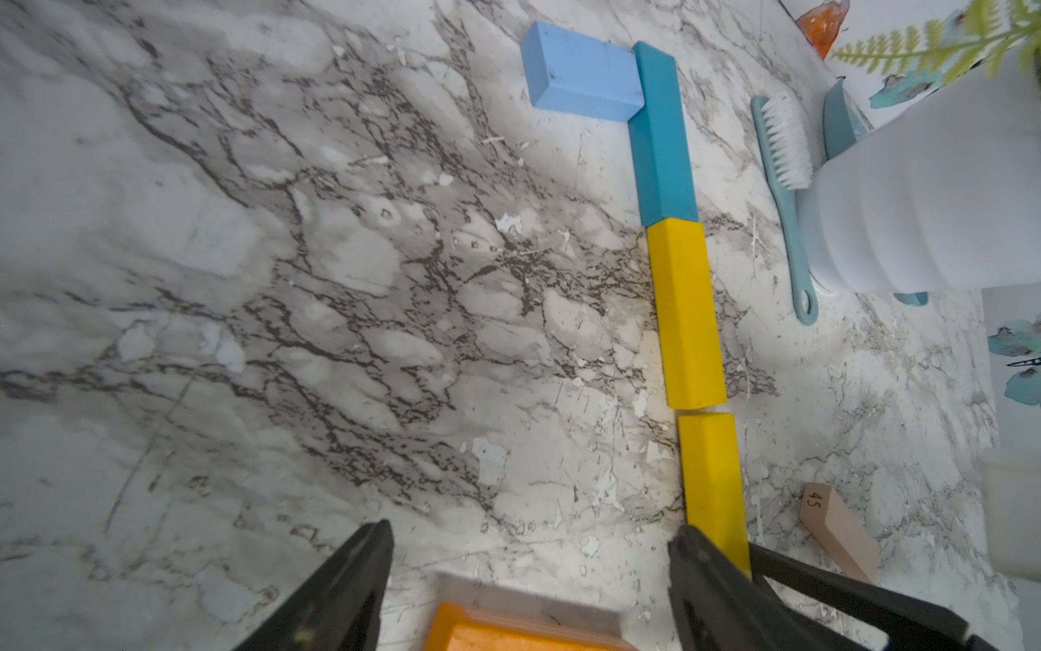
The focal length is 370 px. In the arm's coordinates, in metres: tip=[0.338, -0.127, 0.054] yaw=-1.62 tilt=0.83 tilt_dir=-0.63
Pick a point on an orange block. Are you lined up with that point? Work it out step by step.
Orange block: pixel (468, 629)
Spot straight below the gripper: (465, 503)
Error right in the picture ≈ -0.003 m
Error up in the picture ≈ -0.031 m
Picture right, in the arm's axes = (cos(yaw), sin(yaw)) = (cos(-1.62), sin(-1.62)) = (-0.049, -0.999)
Picture up, in the arm's axes = (-sin(yaw), cos(yaw)) = (0.999, -0.049)
Move = error right · picture right + error up · picture up = -0.003 · (-0.049, -0.999) + (-0.031) · (0.999, -0.049) = (-0.031, 0.005) m
Goal = tip + move = (0.338, -0.127) + (-0.031, 0.005) = (0.307, -0.122) m
Distance to move = √((-0.031)² + 0.005²) = 0.031 m
Lined up (within 0.02 m)? 0.031 ≥ 0.02, so no
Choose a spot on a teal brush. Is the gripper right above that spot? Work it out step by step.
Teal brush: pixel (775, 114)
Spot straight below the gripper: (465, 503)
Error right in the picture ≈ 0.221 m
Error up in the picture ≈ 0.225 m
Picture right, in the arm's axes = (cos(yaw), sin(yaw)) = (cos(-1.62), sin(-1.62)) = (-0.049, -0.999)
Picture up, in the arm's axes = (-sin(yaw), cos(yaw)) = (0.999, -0.049)
Move = error right · picture right + error up · picture up = 0.221 · (-0.049, -0.999) + 0.225 · (0.999, -0.049) = (0.214, -0.232) m
Goal = tip + move = (0.338, -0.127) + (0.214, -0.232) = (0.552, -0.359) m
Distance to move = √(0.214² + (-0.232)²) = 0.316 m
Lined up (within 0.02 m)? 0.316 ≥ 0.02, so no
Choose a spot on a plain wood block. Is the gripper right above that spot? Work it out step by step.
Plain wood block: pixel (833, 523)
Spot straight below the gripper: (465, 503)
Error right in the picture ≈ 0.236 m
Error up in the picture ≈ -0.035 m
Picture right, in the arm's axes = (cos(yaw), sin(yaw)) = (cos(-1.62), sin(-1.62)) = (-0.049, -0.999)
Picture up, in the arm's axes = (-sin(yaw), cos(yaw)) = (0.999, -0.049)
Move = error right · picture right + error up · picture up = 0.236 · (-0.049, -0.999) + (-0.035) · (0.999, -0.049) = (-0.047, -0.234) m
Goal = tip + move = (0.338, -0.127) + (-0.047, -0.234) = (0.291, -0.361) m
Distance to move = √((-0.047)² + (-0.234)²) = 0.239 m
Lined up (within 0.02 m)? 0.239 ≥ 0.02, so no
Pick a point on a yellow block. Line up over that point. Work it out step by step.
Yellow block: pixel (692, 358)
Spot straight below the gripper: (465, 503)
Error right in the picture ≈ 0.109 m
Error up in the picture ≈ 0.053 m
Picture right, in the arm's axes = (cos(yaw), sin(yaw)) = (cos(-1.62), sin(-1.62)) = (-0.049, -0.999)
Picture up, in the arm's axes = (-sin(yaw), cos(yaw)) = (0.999, -0.049)
Move = error right · picture right + error up · picture up = 0.109 · (-0.049, -0.999) + 0.053 · (0.999, -0.049) = (0.048, -0.111) m
Goal = tip + move = (0.338, -0.127) + (0.048, -0.111) = (0.386, -0.238) m
Distance to move = √(0.048² + (-0.111)²) = 0.121 m
Lined up to begin with (within 0.02 m)? 0.121 ≥ 0.02, so no
